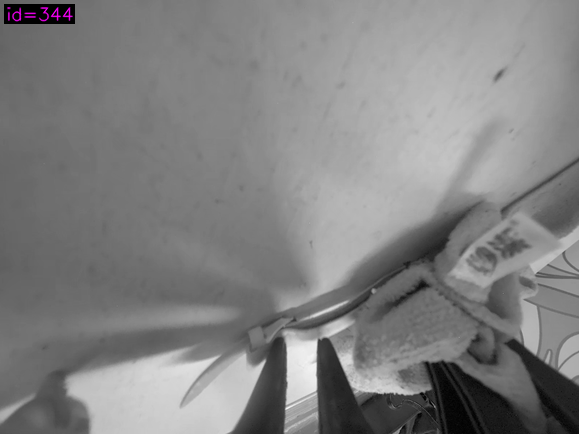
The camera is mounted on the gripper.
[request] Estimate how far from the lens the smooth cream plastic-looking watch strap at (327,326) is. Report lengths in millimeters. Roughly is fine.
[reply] 109
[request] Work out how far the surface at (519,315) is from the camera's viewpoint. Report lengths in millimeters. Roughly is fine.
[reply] 89
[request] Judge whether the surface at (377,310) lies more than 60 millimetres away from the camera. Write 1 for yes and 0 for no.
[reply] 1
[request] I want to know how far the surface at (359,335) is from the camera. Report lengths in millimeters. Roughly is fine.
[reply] 101
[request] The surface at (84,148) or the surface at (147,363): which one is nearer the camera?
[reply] surface at (84,148)
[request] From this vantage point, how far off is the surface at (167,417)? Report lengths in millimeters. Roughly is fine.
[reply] 117
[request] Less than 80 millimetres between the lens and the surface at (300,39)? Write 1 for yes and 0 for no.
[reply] 1
